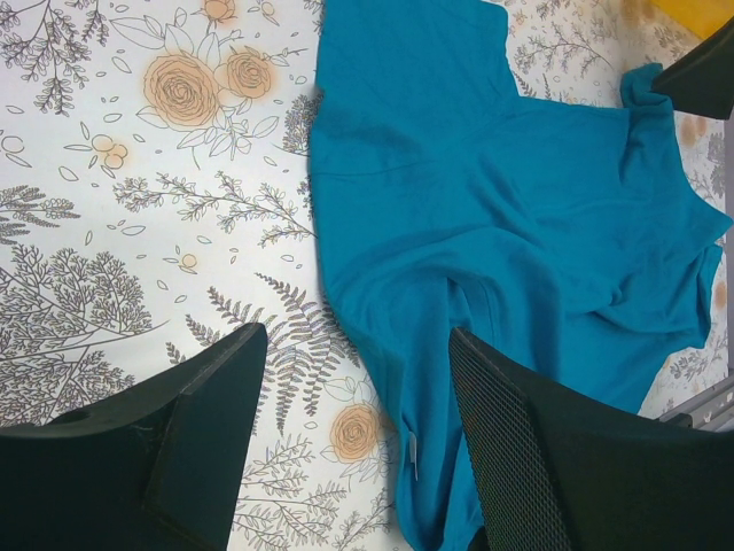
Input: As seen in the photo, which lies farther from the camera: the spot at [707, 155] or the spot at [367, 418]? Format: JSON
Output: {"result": "spot at [707, 155]"}
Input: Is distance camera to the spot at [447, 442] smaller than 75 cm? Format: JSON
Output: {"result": true}
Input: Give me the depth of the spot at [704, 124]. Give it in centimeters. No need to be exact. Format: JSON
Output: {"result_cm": 59}
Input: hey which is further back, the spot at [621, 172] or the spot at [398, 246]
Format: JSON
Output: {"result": "spot at [621, 172]"}
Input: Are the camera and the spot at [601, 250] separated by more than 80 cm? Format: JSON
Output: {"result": false}
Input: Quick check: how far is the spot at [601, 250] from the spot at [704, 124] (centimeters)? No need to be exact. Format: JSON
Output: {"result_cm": 31}
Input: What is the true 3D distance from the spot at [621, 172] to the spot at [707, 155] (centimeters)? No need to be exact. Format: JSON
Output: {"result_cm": 24}
